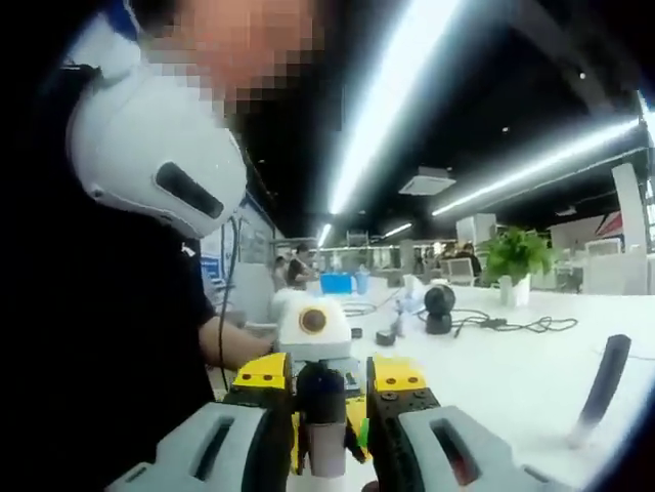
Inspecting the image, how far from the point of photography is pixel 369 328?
67.3cm

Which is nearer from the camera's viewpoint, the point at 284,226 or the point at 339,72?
the point at 339,72

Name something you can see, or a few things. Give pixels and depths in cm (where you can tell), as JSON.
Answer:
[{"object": "bottle", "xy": [325, 449]}, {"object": "potted plant", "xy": [517, 256], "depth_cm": 59.3}, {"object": "table", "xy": [512, 379]}]

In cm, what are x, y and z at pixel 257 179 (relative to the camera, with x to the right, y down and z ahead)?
(-146.1, -134.1, 359.3)

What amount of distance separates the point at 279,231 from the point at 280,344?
571.8cm

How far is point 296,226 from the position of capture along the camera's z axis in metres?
5.73

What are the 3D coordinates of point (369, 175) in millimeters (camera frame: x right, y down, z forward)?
(590, -1434, 3792)

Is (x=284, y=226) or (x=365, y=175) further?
(x=284, y=226)

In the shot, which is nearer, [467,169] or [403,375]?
[403,375]

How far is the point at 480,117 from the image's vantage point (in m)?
1.89

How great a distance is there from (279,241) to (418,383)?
565.4 cm

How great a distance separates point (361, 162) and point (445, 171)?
1.60 metres

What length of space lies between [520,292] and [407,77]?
1.96 metres

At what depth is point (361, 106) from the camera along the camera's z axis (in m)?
2.00

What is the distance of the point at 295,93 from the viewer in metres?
1.78

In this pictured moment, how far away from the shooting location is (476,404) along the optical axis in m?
0.20

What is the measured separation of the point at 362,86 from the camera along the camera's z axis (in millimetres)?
1706

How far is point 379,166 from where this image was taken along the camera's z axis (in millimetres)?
3442
